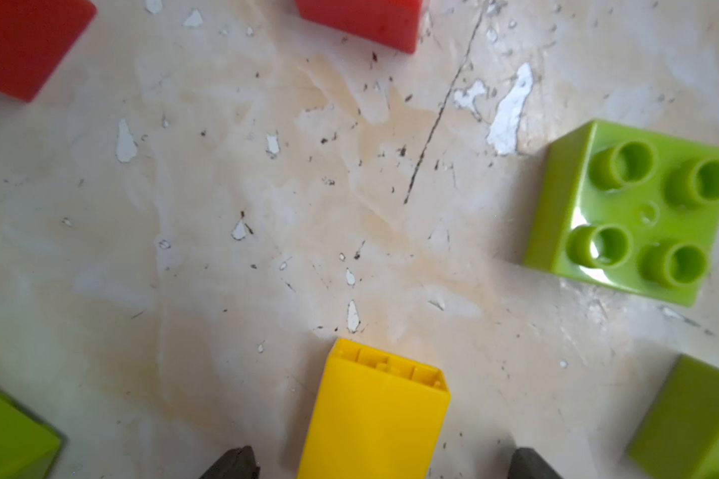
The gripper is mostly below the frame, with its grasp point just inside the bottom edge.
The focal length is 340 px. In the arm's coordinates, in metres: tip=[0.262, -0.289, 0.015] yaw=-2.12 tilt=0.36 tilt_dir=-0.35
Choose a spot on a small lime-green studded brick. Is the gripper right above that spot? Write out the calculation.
Small lime-green studded brick: pixel (634, 194)
Where the gripper would land: (375, 468)
Offset right in the picture ≈ 0.057 m
Offset up in the picture ≈ 0.070 m
Picture right, in the arm's axes = (cos(yaw), sin(yaw)) = (cos(-2.12), sin(-2.12)) = (-0.522, -0.853)
Picture up, in the arm's axes = (-sin(yaw), cos(yaw)) = (0.853, -0.522)
Move = offset right * picture right + offset up * picture up = 0.057 * (-0.522, -0.853) + 0.070 * (0.853, -0.522) = (0.030, -0.085) m
Target = tip + move = (0.262, -0.289) + (0.030, -0.085) = (0.292, -0.374) m
Distance to move = sqrt(0.030^2 + (-0.085)^2) = 0.090 m
Lined up (within 0.02 m)? 0.090 >= 0.02, so no
